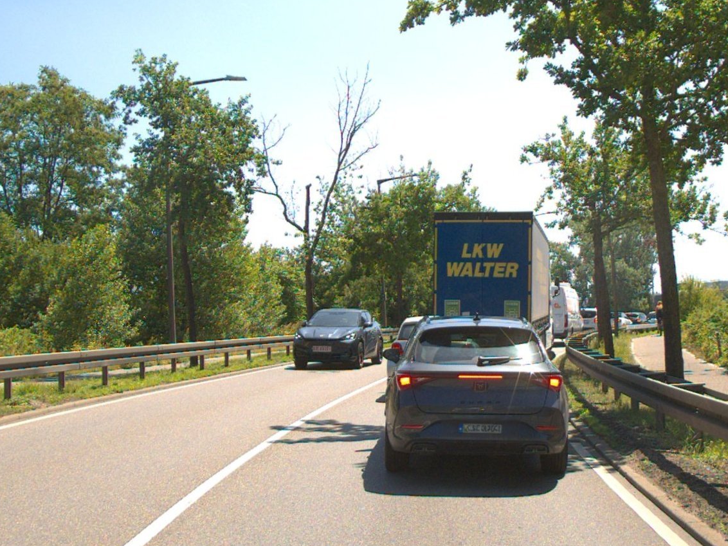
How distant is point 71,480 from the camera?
922 cm

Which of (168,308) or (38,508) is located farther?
(168,308)

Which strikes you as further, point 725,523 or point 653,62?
point 653,62

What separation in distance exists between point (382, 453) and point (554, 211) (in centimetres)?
1603

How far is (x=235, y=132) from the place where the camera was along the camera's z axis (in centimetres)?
2628

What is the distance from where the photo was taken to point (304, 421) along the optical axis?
47.4ft

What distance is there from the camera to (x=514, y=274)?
26593 mm

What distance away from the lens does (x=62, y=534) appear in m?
7.07

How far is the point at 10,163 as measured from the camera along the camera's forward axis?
51.0 meters

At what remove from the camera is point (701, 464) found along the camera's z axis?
30.0 feet

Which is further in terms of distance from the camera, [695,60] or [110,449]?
[695,60]

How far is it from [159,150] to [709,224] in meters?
14.5

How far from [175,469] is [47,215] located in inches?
1719

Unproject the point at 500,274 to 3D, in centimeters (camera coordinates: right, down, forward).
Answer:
(353, 3, 2670)

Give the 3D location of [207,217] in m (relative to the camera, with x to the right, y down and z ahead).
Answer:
(-4.13, -1.40, 27.60)

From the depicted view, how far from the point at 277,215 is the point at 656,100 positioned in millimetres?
22734

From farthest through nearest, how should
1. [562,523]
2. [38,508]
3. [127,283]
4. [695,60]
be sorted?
[127,283] > [695,60] > [38,508] > [562,523]

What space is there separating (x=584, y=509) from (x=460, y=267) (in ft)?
62.3

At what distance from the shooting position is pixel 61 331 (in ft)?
121

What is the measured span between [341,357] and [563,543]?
72.4ft

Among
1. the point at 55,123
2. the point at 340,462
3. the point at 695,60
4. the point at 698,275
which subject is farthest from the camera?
the point at 55,123

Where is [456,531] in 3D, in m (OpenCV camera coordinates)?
(0.66, 1.74, 7.27)

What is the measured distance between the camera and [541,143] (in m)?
24.5
